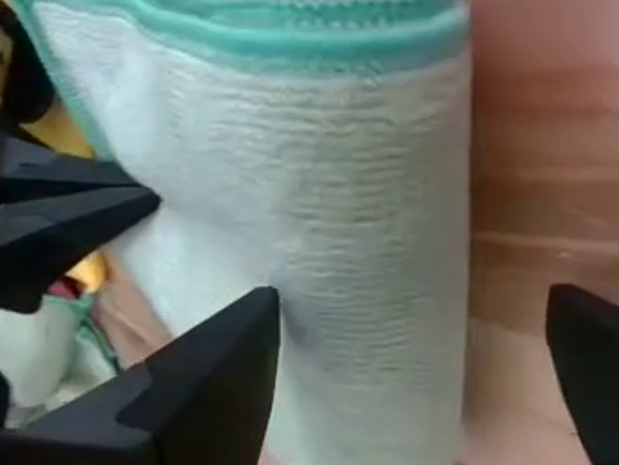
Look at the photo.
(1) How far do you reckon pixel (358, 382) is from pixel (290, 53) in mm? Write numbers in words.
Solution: sixty-seven millimetres
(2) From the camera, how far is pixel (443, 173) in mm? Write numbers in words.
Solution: ninety-seven millimetres
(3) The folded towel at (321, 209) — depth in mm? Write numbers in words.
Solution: ninety-nine millimetres
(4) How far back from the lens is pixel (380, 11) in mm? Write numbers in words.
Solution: eighty-four millimetres
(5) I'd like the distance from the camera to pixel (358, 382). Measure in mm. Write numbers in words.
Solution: one hundred nineteen millimetres
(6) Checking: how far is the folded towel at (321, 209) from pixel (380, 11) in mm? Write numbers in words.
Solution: thirty-four millimetres
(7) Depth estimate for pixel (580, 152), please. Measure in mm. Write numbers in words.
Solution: ninety-six millimetres
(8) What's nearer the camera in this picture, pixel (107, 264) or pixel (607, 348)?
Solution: pixel (607, 348)
